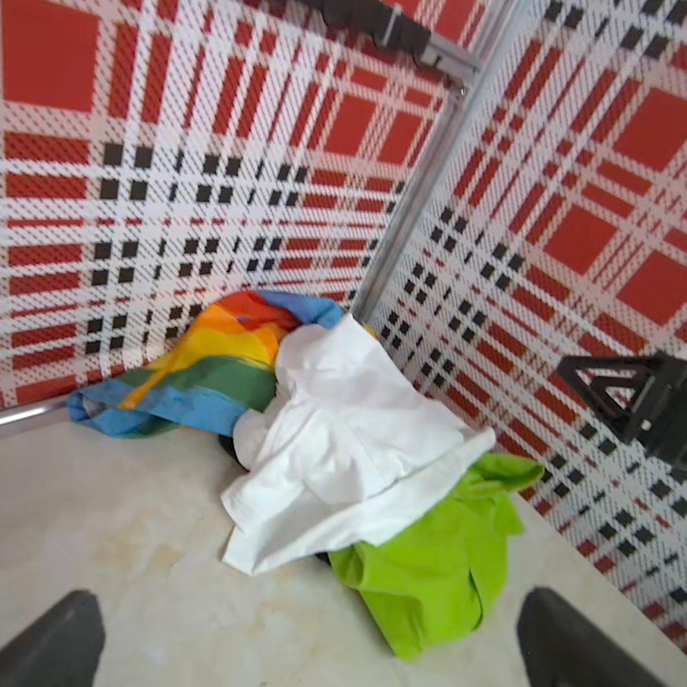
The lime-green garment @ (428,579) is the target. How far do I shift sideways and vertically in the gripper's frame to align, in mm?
Move the gripper 117 mm to the right and 268 mm down.
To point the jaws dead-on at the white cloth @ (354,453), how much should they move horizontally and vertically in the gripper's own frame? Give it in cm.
The in-plane displacement from the gripper axis to the white cloth @ (354,453) amounts to 5.3 cm to the right and 19.1 cm down.
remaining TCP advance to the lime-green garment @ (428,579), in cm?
22.3 cm ahead.
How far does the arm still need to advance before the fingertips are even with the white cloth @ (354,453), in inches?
It's 12.0 in.
